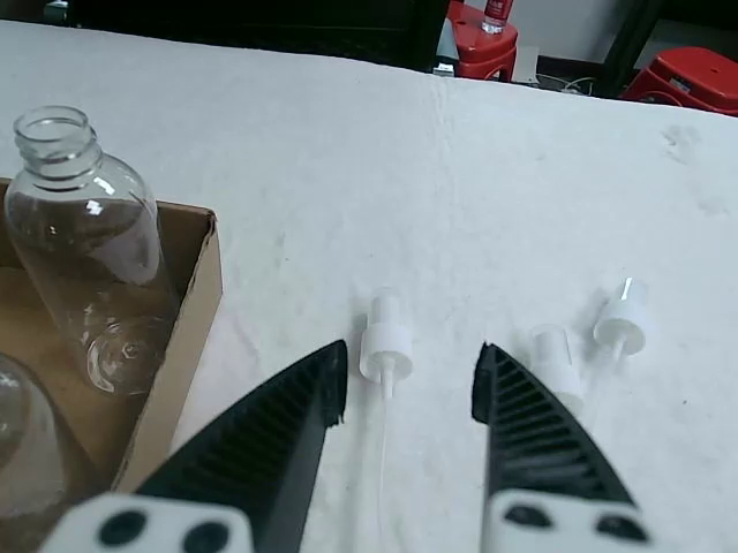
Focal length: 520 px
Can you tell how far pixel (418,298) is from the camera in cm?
29.6

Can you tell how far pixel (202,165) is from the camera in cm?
34.3

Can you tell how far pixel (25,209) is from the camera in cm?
15.8

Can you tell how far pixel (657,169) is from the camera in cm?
42.1

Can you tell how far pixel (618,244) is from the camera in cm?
34.9

